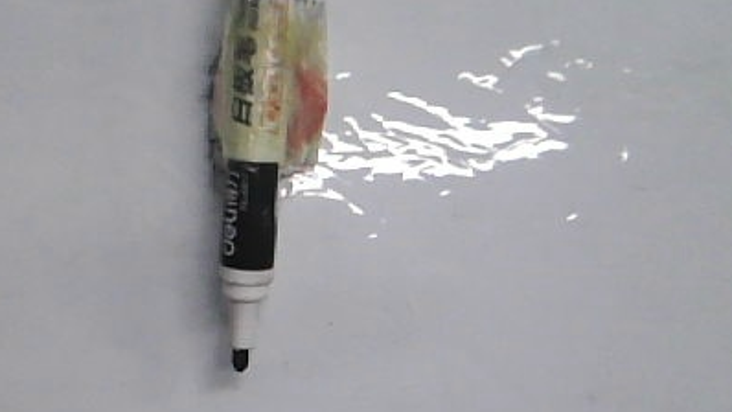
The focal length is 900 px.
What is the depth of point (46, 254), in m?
0.246
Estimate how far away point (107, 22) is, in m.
0.235
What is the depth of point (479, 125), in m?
0.249
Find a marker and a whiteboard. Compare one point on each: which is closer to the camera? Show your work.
Marker: pixel (254, 113), depth: about 21.9 cm
Whiteboard: pixel (576, 238), depth: about 25.8 cm
Comparison: 21.9 < 25.8
Closer to the camera: marker
